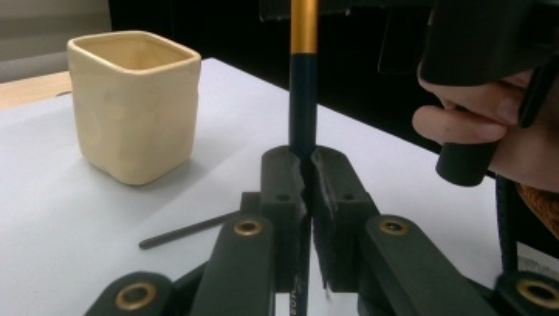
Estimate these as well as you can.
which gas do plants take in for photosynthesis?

Carbon dioxide

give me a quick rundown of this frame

A dark gripper holds a thin stick with a gold section above a white surface, with a squarish cream cup at left and part of a person's hand at right.

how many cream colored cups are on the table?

There is one cream cup.

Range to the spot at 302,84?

3.4 in.

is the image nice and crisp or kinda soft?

It's a bit soft and grainy, though the main shapes are easy to make out.

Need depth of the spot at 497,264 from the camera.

12.4 in.

